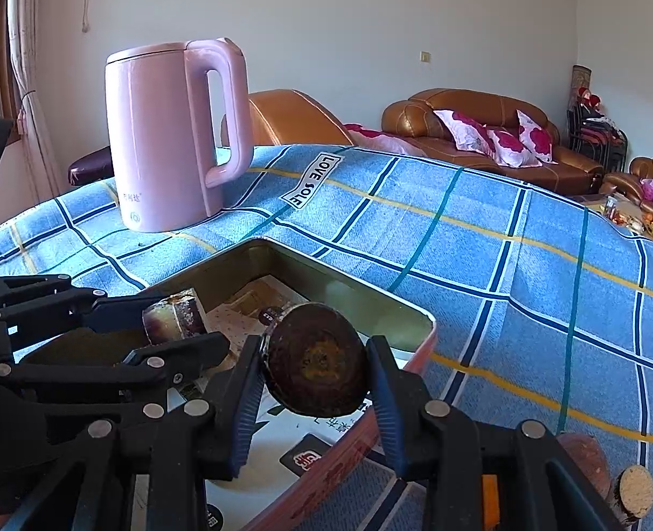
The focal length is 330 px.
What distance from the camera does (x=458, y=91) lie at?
7.526 feet

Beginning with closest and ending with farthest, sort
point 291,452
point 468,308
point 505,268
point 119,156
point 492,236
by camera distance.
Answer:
1. point 291,452
2. point 468,308
3. point 505,268
4. point 492,236
5. point 119,156

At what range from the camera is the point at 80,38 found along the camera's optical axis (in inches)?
50.80

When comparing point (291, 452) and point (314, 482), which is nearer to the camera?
point (314, 482)

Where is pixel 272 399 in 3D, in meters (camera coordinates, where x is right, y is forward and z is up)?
(-0.030, 0.175, -0.076)

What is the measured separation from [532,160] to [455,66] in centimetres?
105.4

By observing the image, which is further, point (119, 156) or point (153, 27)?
point (153, 27)

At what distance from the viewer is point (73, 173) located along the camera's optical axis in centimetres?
131.5

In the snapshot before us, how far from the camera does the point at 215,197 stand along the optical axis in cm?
37.8

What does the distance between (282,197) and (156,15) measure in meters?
2.108

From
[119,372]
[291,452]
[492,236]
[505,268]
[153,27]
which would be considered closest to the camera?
[119,372]

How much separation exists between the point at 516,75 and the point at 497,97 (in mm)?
595

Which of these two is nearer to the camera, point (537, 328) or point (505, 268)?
point (537, 328)

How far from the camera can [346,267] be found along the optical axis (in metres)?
0.288

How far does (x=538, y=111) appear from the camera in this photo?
8.321ft

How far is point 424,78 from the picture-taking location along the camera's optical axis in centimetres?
231.0

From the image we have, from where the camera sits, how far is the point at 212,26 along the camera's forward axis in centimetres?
162.7

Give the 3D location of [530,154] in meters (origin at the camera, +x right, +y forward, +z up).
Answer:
(1.556, 2.056, 0.825)

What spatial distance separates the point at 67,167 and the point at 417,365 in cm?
247.1

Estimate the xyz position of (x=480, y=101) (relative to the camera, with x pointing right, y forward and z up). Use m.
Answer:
(1.311, 2.323, 1.370)

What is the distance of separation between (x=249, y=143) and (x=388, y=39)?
2403mm

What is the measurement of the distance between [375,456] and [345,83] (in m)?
2.452

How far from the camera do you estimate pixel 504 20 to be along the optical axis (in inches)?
86.35
